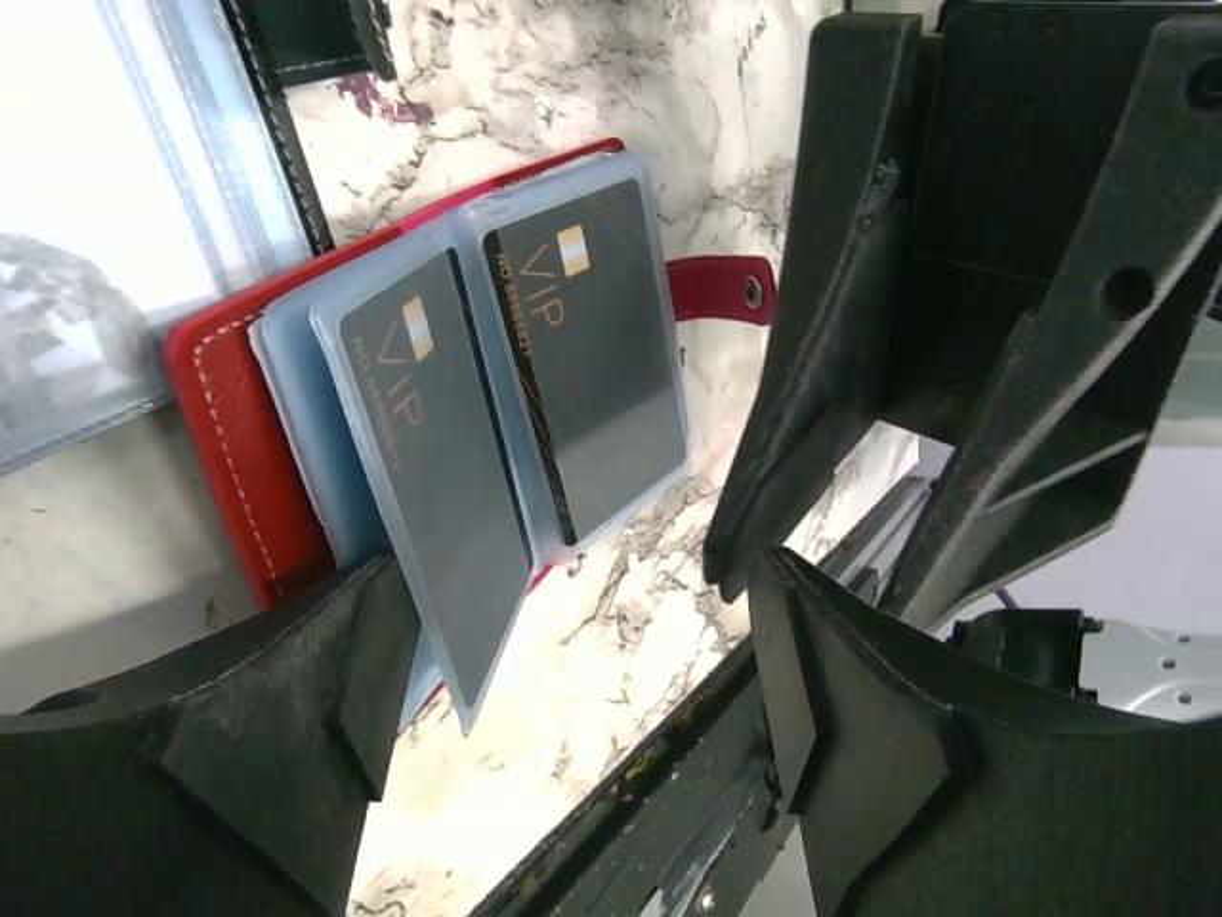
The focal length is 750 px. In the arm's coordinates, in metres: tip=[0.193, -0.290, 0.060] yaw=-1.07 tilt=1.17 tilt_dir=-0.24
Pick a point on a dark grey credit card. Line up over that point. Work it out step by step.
Dark grey credit card: at (575, 272)
Spot straight below the gripper: (474, 545)
Gap right in the image ≈ 0.034 m
Gap up in the image ≈ 0.062 m
Image right, in the arm's axes = (cos(yaw), sin(yaw)) = (cos(-1.07), sin(-1.07)) = (0.480, -0.877)
Image up, in the arm's axes = (-sin(yaw), cos(yaw)) = (0.877, 0.480)
Move = gap right × image right + gap up × image up = 0.034 × (0.480, -0.877) + 0.062 × (0.877, 0.480) = (0.071, 0.000) m
Target = tip + move = (0.193, -0.290) + (0.071, 0.000) = (0.264, -0.290) m
Length of the move = √(0.071² + 0.000²) = 0.071 m
Lined up before the move (within 0.02 m)? 0.071 ≥ 0.02, so no
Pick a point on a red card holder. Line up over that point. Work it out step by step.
Red card holder: at (231, 419)
Spot straight below the gripper: (474, 545)
Gap right in the image ≈ -0.055 m
Gap up in the image ≈ 0.030 m
Image right, in the arm's axes = (cos(yaw), sin(yaw)) = (cos(-1.07), sin(-1.07)) = (0.480, -0.877)
Image up, in the arm's axes = (-sin(yaw), cos(yaw)) = (0.877, 0.480)
Move = gap right × image right + gap up × image up = -0.055 × (0.480, -0.877) + 0.030 × (0.877, 0.480) = (0.000, 0.063) m
Target = tip + move = (0.193, -0.290) + (0.000, 0.063) = (0.193, -0.227) m
Length of the move = √(0.000² + 0.063²) = 0.063 m
Lined up before the move (within 0.02 m)? 0.063 ≥ 0.02, so no
